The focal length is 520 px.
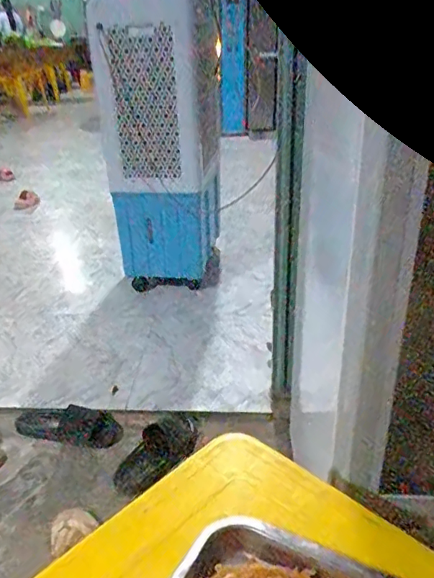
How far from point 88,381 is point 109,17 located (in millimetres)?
1001

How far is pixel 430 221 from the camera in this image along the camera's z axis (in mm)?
476

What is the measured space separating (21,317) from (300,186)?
1143 millimetres

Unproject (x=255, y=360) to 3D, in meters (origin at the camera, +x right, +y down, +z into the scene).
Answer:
(0.113, 0.213, 1.541)

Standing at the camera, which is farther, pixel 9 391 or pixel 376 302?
pixel 9 391

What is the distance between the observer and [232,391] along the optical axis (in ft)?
4.601

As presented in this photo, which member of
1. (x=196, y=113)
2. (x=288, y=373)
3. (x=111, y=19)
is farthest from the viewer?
(x=196, y=113)

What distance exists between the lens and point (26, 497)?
115.7 centimetres

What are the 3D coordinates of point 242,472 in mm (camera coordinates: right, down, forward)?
(25, 185, 515)

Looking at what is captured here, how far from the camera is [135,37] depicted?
4.738 ft

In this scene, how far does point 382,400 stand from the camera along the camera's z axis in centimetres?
57.2

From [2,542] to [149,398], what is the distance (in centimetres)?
50.3

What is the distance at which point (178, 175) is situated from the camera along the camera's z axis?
167.8cm

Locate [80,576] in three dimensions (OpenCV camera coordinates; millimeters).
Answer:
(-120, 255, 444)

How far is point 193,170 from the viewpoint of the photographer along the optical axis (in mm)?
1685

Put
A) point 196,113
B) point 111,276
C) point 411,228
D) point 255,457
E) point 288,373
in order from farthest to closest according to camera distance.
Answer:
point 111,276, point 196,113, point 288,373, point 255,457, point 411,228

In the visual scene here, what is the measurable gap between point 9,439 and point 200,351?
586 millimetres

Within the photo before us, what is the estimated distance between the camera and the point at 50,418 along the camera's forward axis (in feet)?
4.427

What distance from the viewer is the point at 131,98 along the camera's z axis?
5.036 ft

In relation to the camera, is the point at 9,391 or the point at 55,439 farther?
the point at 9,391

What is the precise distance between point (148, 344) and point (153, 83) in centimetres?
77.1

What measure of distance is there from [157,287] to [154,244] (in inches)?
6.81

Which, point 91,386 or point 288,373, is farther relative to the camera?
point 91,386
